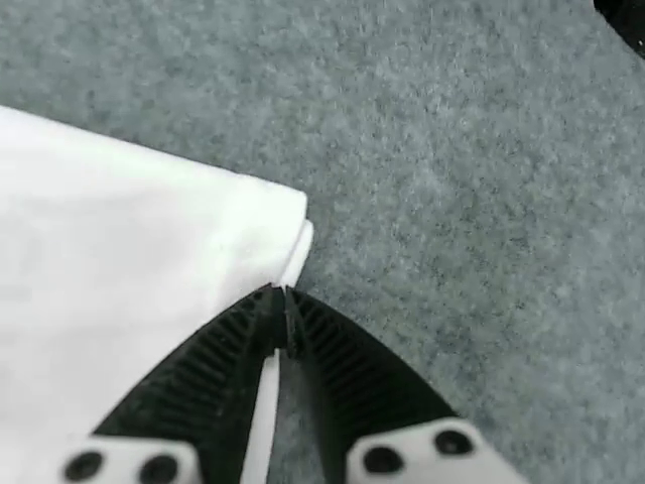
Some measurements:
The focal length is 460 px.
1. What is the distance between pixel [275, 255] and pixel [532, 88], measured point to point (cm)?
12.1 cm
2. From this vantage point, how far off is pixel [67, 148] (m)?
0.121 m
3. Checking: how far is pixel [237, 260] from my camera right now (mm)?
134 mm
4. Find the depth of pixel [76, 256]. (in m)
0.122 m
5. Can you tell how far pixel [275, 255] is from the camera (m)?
0.136 m
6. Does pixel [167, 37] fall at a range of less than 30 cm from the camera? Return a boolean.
True
